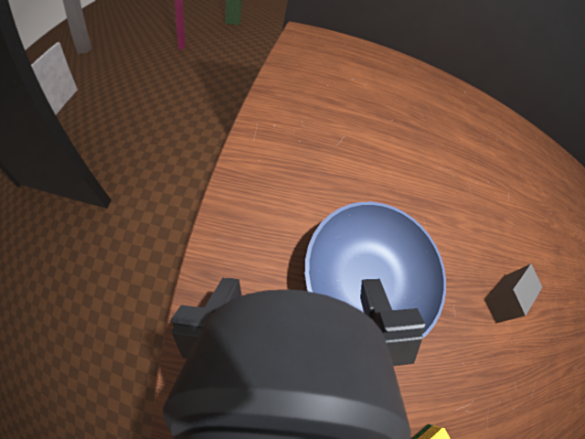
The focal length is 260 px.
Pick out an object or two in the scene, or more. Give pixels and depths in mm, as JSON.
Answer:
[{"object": "bowl", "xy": [377, 254], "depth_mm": 233}, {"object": "block", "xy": [515, 294], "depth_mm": 191}]

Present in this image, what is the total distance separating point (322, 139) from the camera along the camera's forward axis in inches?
11.65

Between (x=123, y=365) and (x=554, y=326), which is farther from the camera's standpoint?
(x=123, y=365)

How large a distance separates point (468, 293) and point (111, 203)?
1.379 meters

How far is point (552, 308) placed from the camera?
0.236 m

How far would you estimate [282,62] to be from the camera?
14.47 inches

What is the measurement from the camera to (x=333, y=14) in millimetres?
434

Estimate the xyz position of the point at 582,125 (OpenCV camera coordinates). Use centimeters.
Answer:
(93.4, -31.1, 41.7)

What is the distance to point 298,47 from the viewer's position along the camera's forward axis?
40.3 centimetres

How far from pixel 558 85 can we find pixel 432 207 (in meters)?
0.665

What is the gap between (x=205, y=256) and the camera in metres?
0.213

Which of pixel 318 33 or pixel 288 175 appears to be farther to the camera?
pixel 318 33

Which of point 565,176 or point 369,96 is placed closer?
point 369,96

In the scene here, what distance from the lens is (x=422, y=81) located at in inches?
16.81

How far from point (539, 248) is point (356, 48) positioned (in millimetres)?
506

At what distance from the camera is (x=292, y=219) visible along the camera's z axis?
242 mm

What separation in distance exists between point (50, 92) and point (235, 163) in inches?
82.07

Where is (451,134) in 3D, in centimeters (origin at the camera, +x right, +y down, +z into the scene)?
(25.8, -14.0, 35.6)
